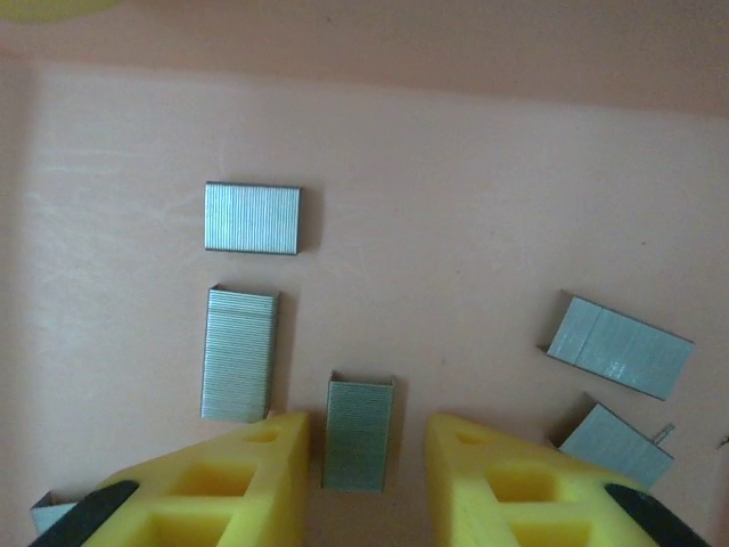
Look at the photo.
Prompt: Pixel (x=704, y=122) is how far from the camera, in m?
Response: approximately 0.082 meters

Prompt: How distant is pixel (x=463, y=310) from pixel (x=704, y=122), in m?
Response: approximately 0.056 meters

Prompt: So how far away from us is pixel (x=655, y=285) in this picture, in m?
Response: approximately 0.087 meters

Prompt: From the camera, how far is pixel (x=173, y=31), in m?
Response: approximately 0.081 meters

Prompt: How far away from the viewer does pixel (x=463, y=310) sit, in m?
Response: approximately 0.089 meters

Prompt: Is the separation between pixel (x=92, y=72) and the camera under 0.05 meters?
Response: no

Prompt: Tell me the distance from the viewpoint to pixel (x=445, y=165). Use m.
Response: approximately 0.084 meters

